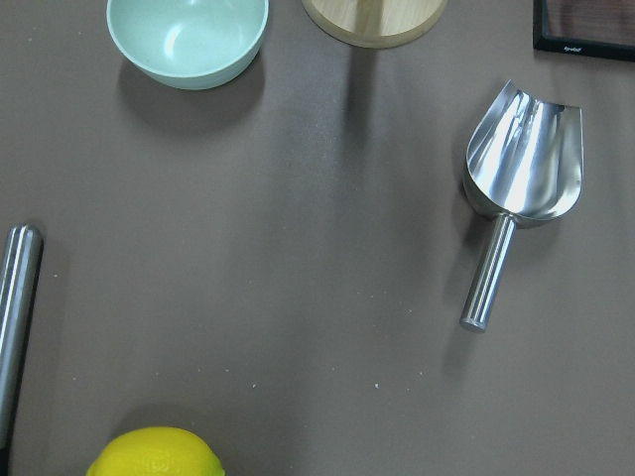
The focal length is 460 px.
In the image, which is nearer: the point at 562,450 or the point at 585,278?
the point at 562,450

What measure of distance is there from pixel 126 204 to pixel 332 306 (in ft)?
0.65

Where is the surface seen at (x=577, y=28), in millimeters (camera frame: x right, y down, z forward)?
(244, -197, 431)

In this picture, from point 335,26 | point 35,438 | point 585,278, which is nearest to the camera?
point 35,438

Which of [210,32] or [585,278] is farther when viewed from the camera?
[210,32]

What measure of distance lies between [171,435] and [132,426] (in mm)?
58

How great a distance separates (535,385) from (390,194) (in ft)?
0.64

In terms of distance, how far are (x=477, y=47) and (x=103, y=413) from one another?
0.46m

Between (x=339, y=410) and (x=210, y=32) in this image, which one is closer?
(x=339, y=410)

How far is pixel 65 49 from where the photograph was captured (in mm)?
433

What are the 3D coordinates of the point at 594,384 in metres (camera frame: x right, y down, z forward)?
(0.222, 0.119, 0.368)

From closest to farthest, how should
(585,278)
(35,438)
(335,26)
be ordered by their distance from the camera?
(35,438) → (585,278) → (335,26)

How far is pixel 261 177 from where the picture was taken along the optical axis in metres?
0.41

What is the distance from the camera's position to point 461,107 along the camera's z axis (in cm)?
42.5

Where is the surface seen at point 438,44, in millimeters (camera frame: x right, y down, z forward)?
(114, -185, 440)

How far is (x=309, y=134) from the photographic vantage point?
0.41 metres

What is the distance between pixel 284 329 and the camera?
0.37 metres

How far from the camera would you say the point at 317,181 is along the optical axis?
0.40 meters

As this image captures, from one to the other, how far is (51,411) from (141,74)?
0.981 feet

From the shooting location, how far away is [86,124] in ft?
1.36

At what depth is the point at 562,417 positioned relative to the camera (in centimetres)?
36.1

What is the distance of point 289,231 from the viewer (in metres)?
0.39

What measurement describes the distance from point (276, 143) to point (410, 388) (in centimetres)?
23.8
